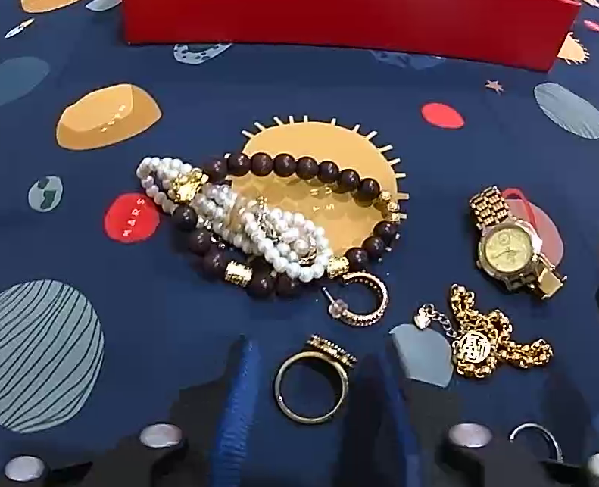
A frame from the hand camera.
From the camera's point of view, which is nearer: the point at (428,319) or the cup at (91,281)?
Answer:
Cup not visible
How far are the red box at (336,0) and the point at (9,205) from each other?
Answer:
16.9 centimeters
